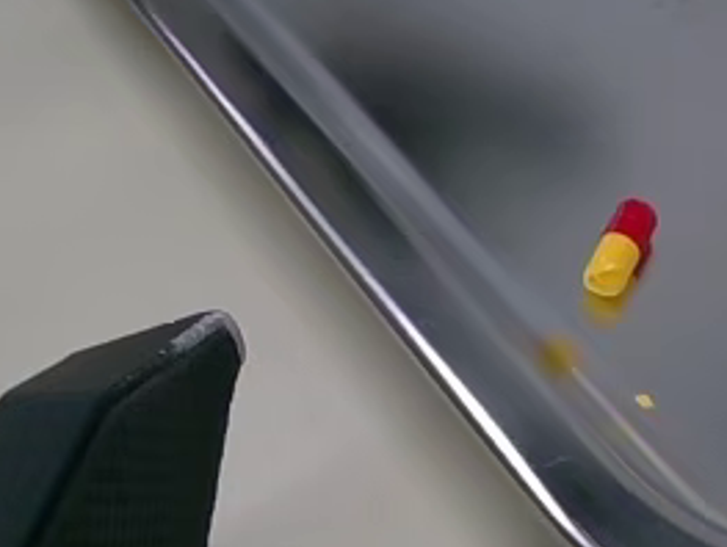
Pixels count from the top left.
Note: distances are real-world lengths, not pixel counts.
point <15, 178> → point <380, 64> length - 2.8 in
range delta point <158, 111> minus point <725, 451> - 2.4 in
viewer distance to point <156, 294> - 7.1 in
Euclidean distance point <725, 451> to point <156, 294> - 3.7 in
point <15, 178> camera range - 8.0 in
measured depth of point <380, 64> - 8.6 in
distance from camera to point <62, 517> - 2.7 in
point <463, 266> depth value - 7.0 in
